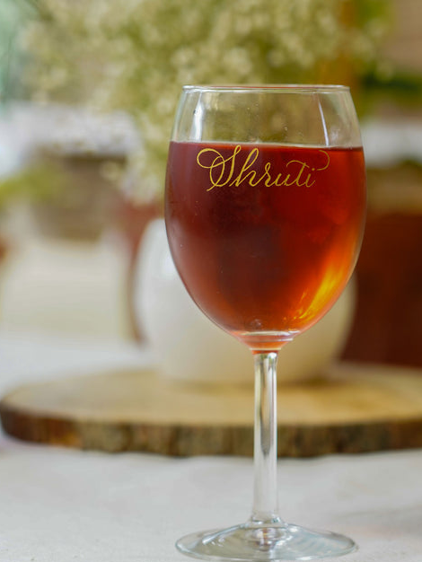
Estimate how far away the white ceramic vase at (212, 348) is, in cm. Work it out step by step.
Opposite edges: (134, 285), (341, 349)
Physical size ≈ 12.0 cm
Apparent size = √((341 − 134)² + (349 − 285)²) = 217 px
Focal length ≈ 1800 px
Distance from the camera = focal length × physical size ÷ apparent size = 1800 × 12.0 ÷ 217 = 99.5 cm
